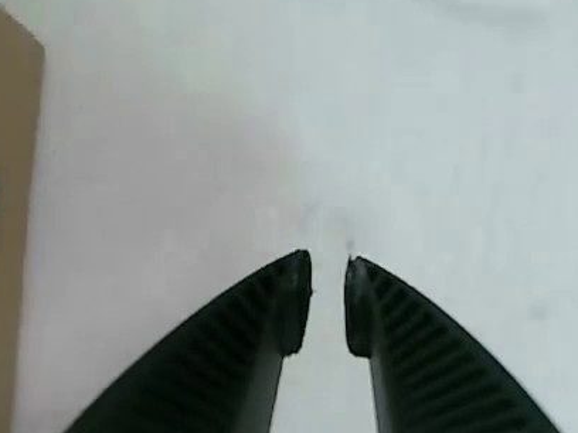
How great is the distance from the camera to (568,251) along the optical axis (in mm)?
182

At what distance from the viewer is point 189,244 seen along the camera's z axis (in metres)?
0.183

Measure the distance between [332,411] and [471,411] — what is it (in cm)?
9.5

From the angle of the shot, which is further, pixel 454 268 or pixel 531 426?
pixel 454 268

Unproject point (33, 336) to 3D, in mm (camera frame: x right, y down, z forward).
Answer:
(-69, 32, 183)

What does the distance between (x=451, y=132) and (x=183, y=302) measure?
0.090 metres

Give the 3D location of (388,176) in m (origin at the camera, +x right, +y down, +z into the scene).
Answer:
(0.029, -0.012, 0.182)

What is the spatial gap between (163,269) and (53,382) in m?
0.042

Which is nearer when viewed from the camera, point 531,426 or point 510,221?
point 531,426

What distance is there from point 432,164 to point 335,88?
0.036m

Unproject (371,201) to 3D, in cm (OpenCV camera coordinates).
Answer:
(2.4, -0.4, 18.2)

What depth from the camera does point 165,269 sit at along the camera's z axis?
0.183 m

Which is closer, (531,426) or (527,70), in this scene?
(531,426)

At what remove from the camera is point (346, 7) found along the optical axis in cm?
18.0

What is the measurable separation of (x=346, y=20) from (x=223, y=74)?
3.8cm

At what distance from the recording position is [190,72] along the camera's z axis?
7.13 inches

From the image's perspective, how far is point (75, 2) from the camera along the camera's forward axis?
0.593ft

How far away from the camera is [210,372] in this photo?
0.103m

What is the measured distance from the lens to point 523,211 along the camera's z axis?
182 mm

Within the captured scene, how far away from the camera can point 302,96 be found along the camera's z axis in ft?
0.594
